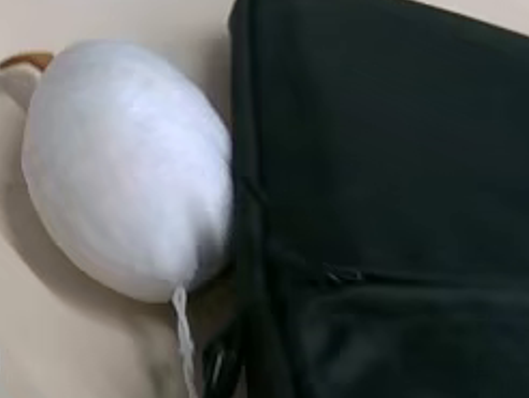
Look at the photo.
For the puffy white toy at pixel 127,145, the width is 6 cm.
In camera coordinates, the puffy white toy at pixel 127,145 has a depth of 22 cm.
